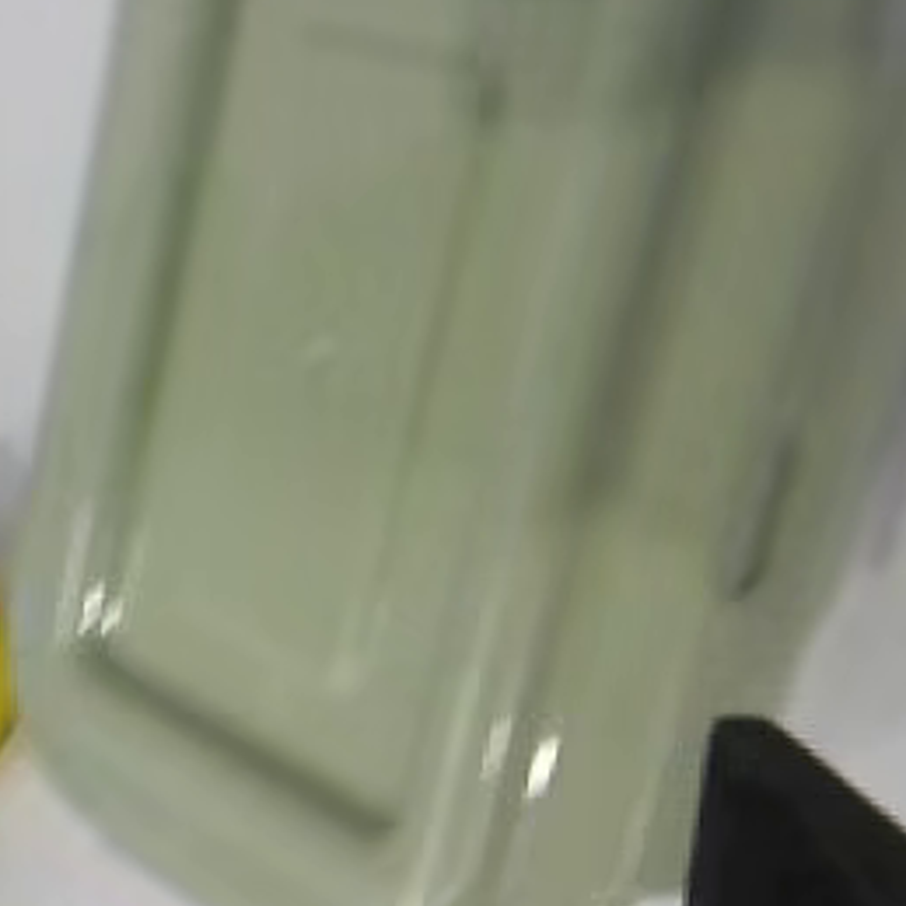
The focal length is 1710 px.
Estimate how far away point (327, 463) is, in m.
0.197
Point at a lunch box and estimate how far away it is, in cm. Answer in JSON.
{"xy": [449, 351], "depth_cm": 18.4}
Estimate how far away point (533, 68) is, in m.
0.175
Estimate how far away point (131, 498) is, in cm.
21.9
